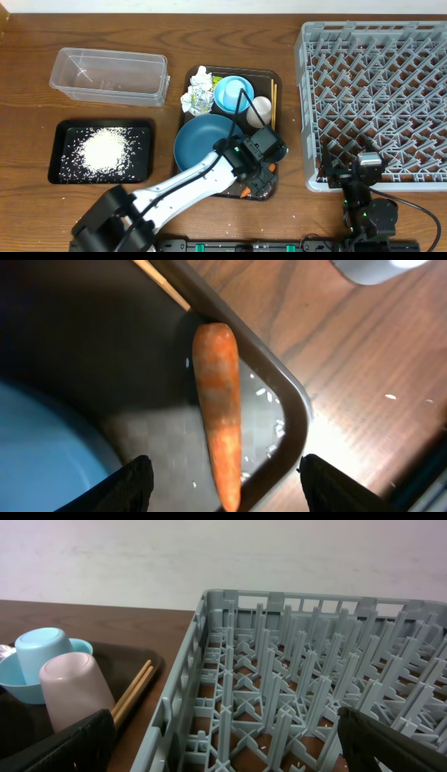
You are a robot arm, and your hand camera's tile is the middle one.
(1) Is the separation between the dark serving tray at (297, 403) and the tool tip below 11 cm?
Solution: Yes
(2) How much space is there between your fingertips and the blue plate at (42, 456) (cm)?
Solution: About 12.4 cm
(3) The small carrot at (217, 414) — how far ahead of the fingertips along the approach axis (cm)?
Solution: About 4.1 cm
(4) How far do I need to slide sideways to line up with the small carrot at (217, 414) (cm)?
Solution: Left by 0.3 cm
